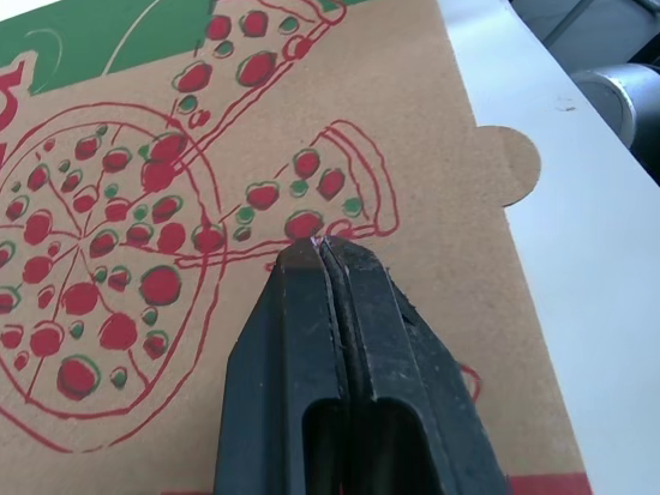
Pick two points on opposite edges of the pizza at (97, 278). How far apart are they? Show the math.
Physical span ≈ 9.3 cm
Endpoints: (61, 448), (134, 106)
Apparent span = √((134 - 61)² + (448 - 106)²) = 350 px
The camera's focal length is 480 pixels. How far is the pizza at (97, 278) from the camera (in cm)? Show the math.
Depth = focal length × physical span / apparent span = 480 × 9.3 / 350 = 12.8 cm
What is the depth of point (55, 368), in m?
0.11
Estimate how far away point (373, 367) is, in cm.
6.0
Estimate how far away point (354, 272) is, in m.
0.08
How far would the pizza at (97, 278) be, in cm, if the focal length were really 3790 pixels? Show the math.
Depth = focal length × physical span / apparent span = 3790 × 9.3 / 350 = 100.7 cm
